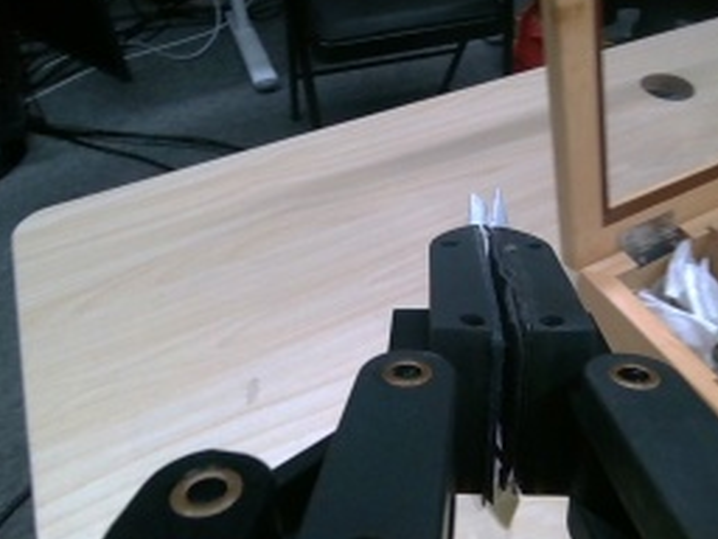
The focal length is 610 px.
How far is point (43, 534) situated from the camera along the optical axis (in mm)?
307

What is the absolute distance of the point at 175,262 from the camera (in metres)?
0.43

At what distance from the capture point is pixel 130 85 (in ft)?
6.18

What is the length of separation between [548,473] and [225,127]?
170.4 cm

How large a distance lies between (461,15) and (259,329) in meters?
0.97

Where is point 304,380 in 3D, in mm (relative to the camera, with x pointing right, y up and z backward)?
(-29, -62, -352)

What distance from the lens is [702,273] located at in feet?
0.92

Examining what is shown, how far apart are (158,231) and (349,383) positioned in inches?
7.56

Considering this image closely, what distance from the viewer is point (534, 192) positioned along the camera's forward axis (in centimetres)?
44.7

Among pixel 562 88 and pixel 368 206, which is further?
pixel 368 206

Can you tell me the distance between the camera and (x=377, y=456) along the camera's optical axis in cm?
6.1

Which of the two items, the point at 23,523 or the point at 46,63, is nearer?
the point at 23,523

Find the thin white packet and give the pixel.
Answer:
[486, 209]

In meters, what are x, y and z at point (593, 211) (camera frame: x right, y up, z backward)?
(0.114, 0.028, -0.285)

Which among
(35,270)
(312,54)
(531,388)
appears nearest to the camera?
(531,388)

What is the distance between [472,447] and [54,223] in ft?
1.47

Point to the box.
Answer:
[570, 82]

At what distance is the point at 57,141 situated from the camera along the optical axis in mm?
1699

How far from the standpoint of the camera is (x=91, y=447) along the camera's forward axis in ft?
1.10
